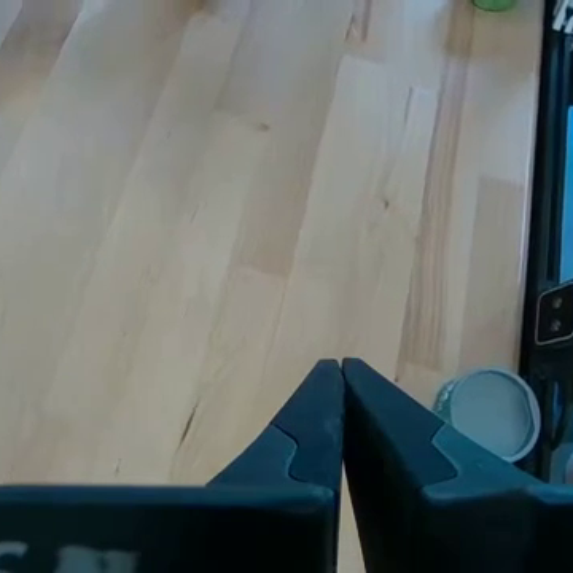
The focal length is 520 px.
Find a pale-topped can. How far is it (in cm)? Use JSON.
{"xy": [492, 413], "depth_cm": 35.4}
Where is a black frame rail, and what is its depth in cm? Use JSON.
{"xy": [540, 209], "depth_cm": 44.4}
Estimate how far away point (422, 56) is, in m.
0.48
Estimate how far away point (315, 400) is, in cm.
8.3
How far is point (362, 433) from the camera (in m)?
0.08
